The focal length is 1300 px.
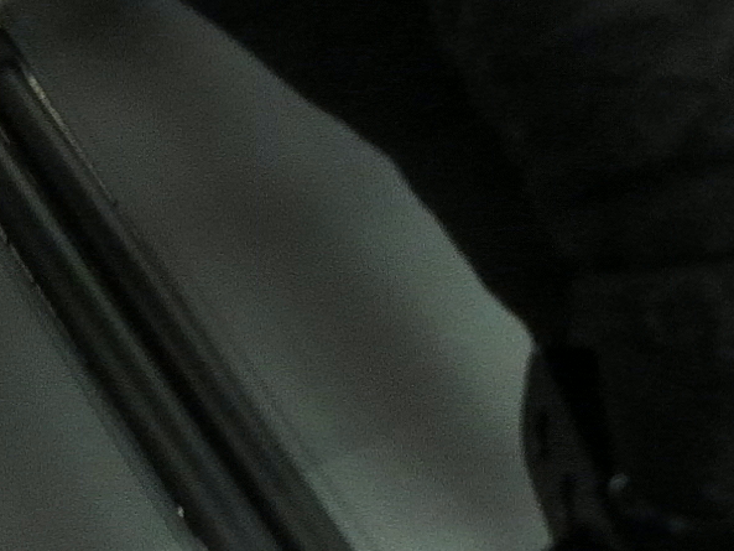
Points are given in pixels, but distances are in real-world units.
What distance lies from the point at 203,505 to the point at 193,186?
14.0 centimetres

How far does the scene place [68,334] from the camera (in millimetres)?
430

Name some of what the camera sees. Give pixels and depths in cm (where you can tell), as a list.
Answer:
- dark curtain (725, 8)
- black vertical rail (133, 353): 43.0 cm

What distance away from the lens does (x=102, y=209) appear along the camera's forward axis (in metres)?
0.466

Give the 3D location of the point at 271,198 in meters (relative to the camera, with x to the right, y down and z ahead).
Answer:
(-0.037, -0.029, 0.493)

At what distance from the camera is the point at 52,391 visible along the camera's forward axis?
416 millimetres

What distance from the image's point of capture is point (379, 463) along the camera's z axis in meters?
0.433

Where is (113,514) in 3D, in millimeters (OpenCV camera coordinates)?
(-78, 74, 394)

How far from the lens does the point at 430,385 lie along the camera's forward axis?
0.453m

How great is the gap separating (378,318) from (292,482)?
0.079m

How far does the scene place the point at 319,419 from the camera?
439 millimetres

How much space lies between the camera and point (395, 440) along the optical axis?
0.439 m

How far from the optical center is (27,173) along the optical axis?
47.0 cm
